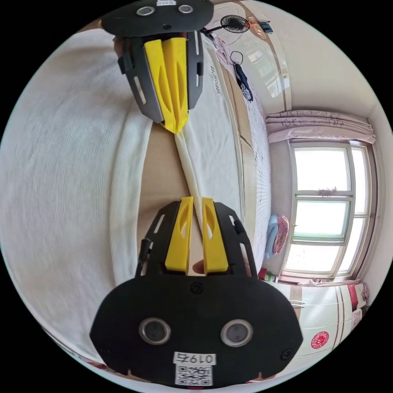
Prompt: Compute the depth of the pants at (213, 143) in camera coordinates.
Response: 1.2 feet

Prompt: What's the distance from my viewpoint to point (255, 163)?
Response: 2.8 feet

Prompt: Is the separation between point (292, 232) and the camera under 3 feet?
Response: no

